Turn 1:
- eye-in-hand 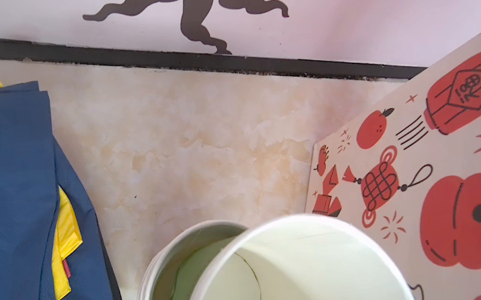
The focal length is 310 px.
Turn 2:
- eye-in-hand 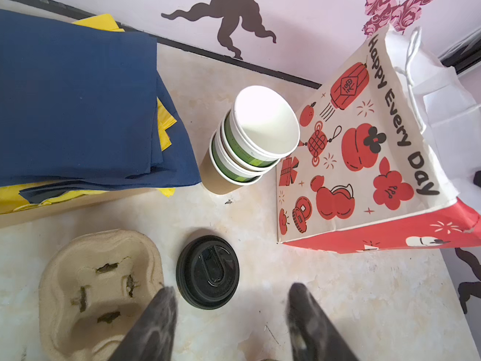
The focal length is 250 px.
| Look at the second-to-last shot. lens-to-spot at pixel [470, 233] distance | 207 mm. |
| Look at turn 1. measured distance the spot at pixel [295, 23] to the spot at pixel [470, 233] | 319 mm. |
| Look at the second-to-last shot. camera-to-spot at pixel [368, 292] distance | 129 mm. |
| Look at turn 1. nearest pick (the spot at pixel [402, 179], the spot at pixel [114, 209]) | The spot at pixel [402, 179]. |
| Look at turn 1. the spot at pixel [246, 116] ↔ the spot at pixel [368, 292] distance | 298 mm. |
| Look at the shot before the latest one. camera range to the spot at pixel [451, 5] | 477 mm. |
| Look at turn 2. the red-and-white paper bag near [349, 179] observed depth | 304 mm. |
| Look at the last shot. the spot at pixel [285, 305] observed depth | 406 mm. |
